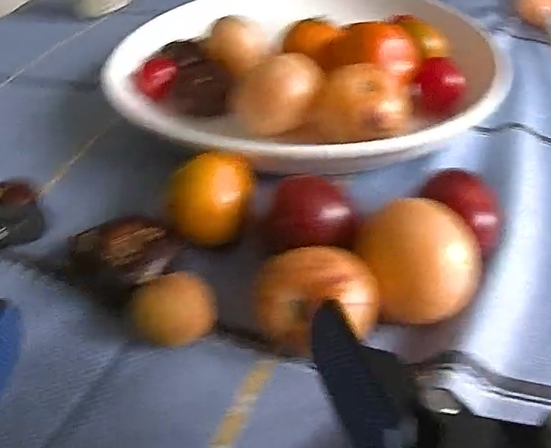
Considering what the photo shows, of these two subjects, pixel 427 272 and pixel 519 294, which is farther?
pixel 519 294

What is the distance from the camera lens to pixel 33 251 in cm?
21.1

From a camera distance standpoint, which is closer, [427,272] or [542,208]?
[427,272]

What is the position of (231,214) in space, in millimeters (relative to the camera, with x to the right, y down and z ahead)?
(-18, -4, 190)

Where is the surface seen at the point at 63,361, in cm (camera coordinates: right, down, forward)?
(-8.1, 5.7, 16.7)

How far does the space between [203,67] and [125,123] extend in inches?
2.59

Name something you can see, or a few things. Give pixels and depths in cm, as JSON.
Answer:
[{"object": "small brown fruit", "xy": [171, 307], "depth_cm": 16.1}]

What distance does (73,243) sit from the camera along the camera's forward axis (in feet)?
0.61

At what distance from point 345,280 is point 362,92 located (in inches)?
4.07

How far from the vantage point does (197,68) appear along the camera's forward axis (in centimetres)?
26.9

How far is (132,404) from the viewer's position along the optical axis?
15.6 centimetres

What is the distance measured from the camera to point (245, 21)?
0.901 feet

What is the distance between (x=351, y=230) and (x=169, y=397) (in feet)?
0.30

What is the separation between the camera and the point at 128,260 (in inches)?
7.05

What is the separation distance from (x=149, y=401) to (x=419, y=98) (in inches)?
8.18

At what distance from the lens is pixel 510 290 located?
17.7 cm

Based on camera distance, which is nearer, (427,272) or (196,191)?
(427,272)

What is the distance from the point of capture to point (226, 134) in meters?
0.26
